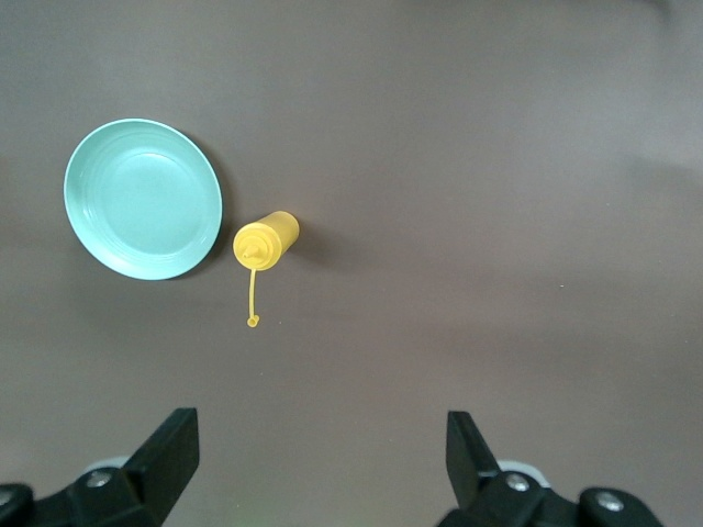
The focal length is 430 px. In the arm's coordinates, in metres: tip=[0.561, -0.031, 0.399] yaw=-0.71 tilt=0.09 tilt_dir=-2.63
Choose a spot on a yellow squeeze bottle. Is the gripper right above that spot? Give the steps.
Yellow squeeze bottle: pixel (259, 244)
Where the gripper would land: (352, 249)
Offset right in the image ≈ -0.084 m
Offset up in the image ≈ 0.030 m
Image right, in the arm's axes = (cos(yaw), sin(yaw)) = (cos(-0.71), sin(-0.71)) = (0.758, -0.652)
Image up, in the arm's axes = (-sin(yaw), cos(yaw)) = (0.652, 0.758)
Move = offset right * image right + offset up * image up = -0.084 * (0.758, -0.652) + 0.030 * (0.652, 0.758) = (-0.044, 0.078) m
Goal = tip + move = (0.561, -0.031) + (-0.044, 0.078) = (0.517, 0.047) m
Distance to move = sqrt((-0.044)^2 + 0.078^2) = 0.090 m
Lined up (within 0.02 m)? 0.090 >= 0.02, so no
